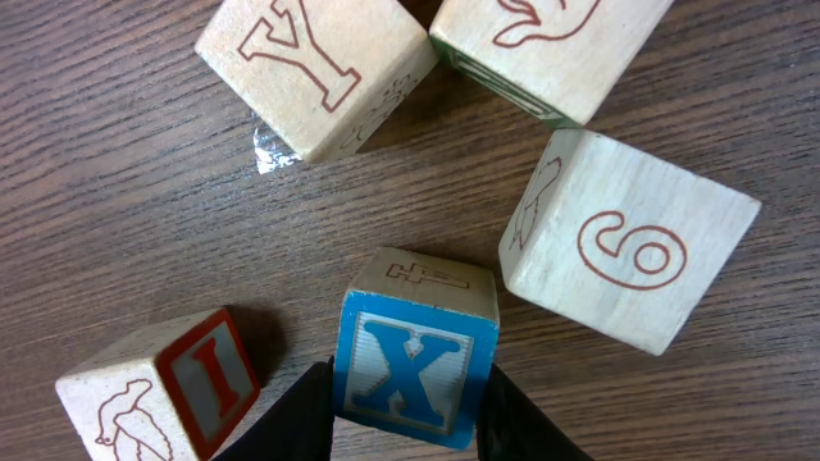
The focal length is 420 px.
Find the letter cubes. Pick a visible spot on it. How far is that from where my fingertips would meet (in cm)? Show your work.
Where the fingertips would meet: pixel (405, 381), depth: about 9.5 cm
Letter cubes: pixel (629, 243), depth: about 6.8 cm
Ahead = object depth - fingertip depth = 6.8 - 9.5 = -2.7 cm
Right of the fingertips: about 3.7 cm
Down from the fingertips: about -3.2 cm
Total distance = sqrt(ahead^2 + right^2 + down^2) = sqrt((-2.7)^2 + 3.7^2 + (-3.2)^2) = 5.6 cm
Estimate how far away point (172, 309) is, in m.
0.124
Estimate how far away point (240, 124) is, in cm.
10.7
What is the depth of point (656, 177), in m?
0.065
